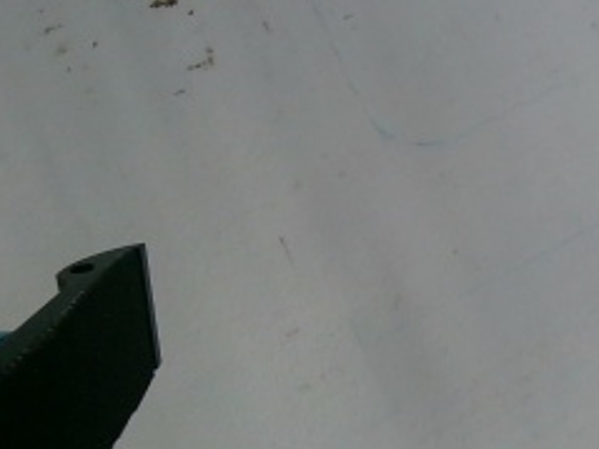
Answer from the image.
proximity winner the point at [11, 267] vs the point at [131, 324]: The point at [131, 324]
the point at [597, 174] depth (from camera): 27.0 cm
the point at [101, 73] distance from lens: 26.5 cm
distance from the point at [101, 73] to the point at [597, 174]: 25.1 cm
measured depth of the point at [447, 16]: 26.8 cm
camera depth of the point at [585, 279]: 27.0 cm
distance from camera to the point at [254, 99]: 26.6 cm
